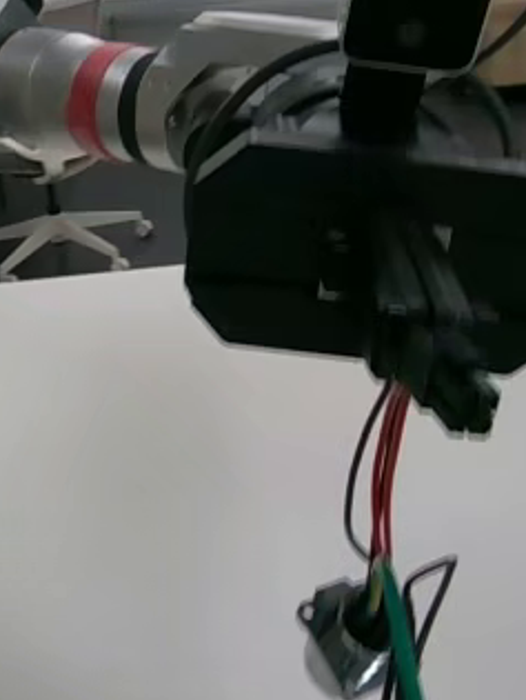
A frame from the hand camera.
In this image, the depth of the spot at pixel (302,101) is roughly 31 centimetres.
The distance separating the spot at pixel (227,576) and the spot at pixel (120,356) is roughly 37 centimetres.
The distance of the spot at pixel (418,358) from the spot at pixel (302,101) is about 15 centimetres.
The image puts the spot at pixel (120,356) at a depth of 95 centimetres.
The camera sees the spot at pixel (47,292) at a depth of 112 centimetres.
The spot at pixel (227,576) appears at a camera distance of 64 centimetres.
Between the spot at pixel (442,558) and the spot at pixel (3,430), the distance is 42 centimetres.
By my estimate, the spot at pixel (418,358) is 19 centimetres from the camera.
